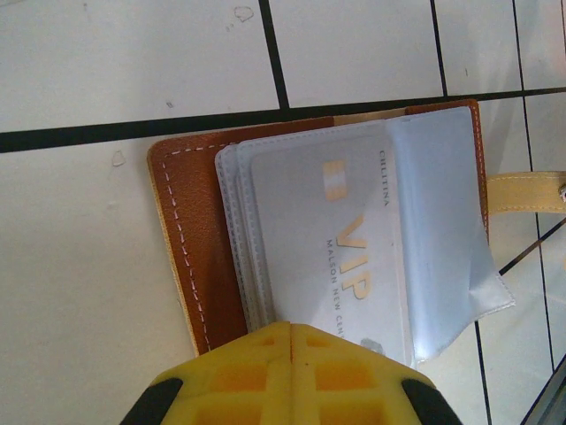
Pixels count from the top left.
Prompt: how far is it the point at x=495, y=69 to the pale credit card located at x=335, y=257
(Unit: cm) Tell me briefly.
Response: Approximately 17.6 cm.

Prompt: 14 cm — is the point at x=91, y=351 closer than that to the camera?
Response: Yes.

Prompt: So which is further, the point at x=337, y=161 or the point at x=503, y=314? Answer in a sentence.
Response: It's the point at x=503, y=314.

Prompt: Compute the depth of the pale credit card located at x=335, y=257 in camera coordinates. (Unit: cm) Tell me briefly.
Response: Around 10.3 cm.

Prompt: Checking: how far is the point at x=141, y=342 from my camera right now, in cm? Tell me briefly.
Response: Roughly 8.3 cm from the viewpoint.

